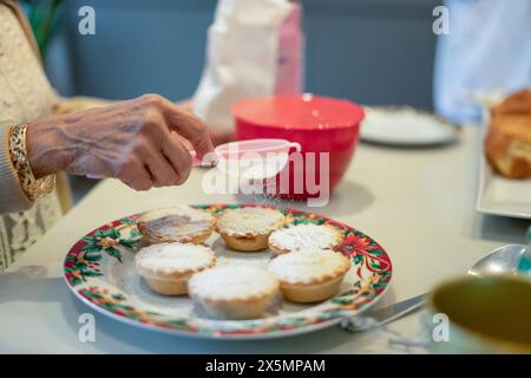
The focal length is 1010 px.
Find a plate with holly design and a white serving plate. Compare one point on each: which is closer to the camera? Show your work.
Plate with holly design: at (179, 313), depth: about 79.1 cm
White serving plate: at (405, 128), depth: about 139.3 cm
Depths: 79.1 < 139.3
Closer to the camera: plate with holly design
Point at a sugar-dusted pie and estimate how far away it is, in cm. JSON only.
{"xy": [234, 291], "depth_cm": 76.9}
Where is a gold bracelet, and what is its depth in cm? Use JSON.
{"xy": [25, 165], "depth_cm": 85.4}
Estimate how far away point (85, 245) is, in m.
0.884
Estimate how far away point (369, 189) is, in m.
1.145
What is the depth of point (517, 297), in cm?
71.0
